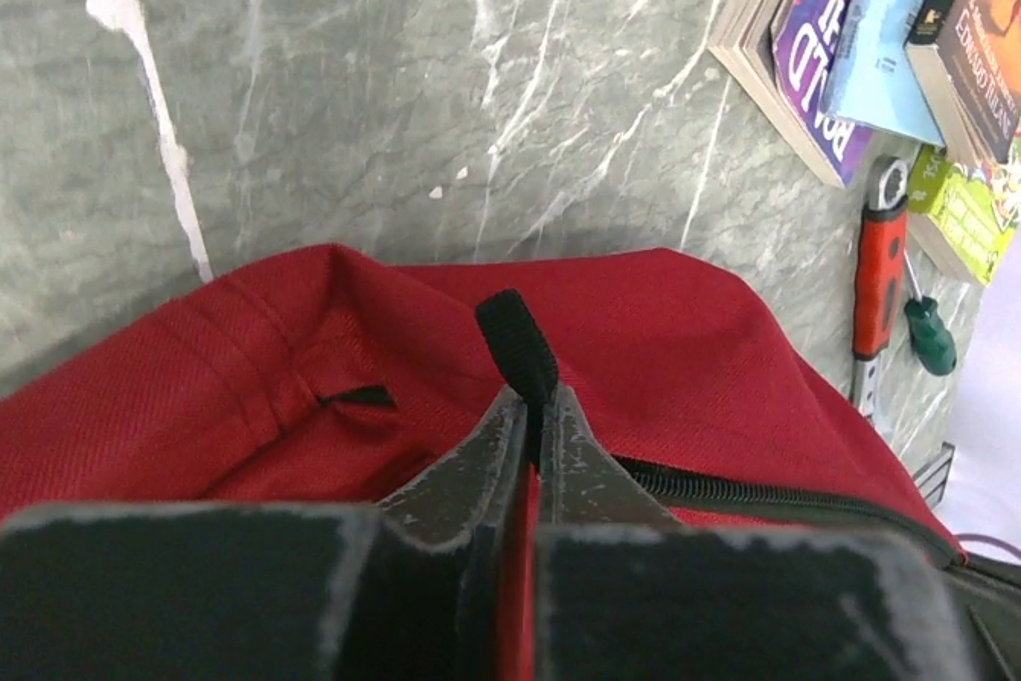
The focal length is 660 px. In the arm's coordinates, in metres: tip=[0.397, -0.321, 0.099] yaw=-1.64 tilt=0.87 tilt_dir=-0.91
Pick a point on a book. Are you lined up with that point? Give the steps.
Book: pixel (991, 17)
Where the gripper would land if lowered vertically: (466, 354)
Offset right in the image ≈ 0.302 m
Offset up in the image ≈ 0.099 m
Image right, in the arm's axes = (cos(yaw), sin(yaw)) = (cos(-1.64), sin(-1.64)) = (-0.069, -0.998)
Image up, in the arm's axes = (-sin(yaw), cos(yaw)) = (0.998, -0.069)
Move = offset right · image right + offset up · image up = 0.302 · (-0.069, -0.998) + 0.099 · (0.998, -0.069) = (0.078, -0.308) m
Goal = tip + move = (0.397, -0.321) + (0.078, -0.308) = (0.475, -0.629) m
Distance to move = √(0.078² + (-0.308)²) = 0.318 m
Lined up (within 0.02 m)? 0.318 ≥ 0.02, so no
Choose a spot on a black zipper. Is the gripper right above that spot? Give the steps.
Black zipper: pixel (686, 489)
Where the gripper would land if lowered vertically: (466, 354)
Offset right in the image ≈ 0.043 m
Offset up in the image ≈ -0.038 m
Image right, in the arm's axes = (cos(yaw), sin(yaw)) = (cos(-1.64), sin(-1.64)) = (-0.069, -0.998)
Image up, in the arm's axes = (-sin(yaw), cos(yaw)) = (0.998, -0.069)
Move = offset right · image right + offset up · image up = 0.043 · (-0.069, -0.998) + (-0.038) · (0.998, -0.069) = (-0.041, -0.040) m
Goal = tip + move = (0.397, -0.321) + (-0.041, -0.040) = (0.356, -0.361) m
Distance to move = √((-0.041)² + (-0.040)²) = 0.057 m
Lined up (within 0.02 m)? 0.057 ≥ 0.02, so no
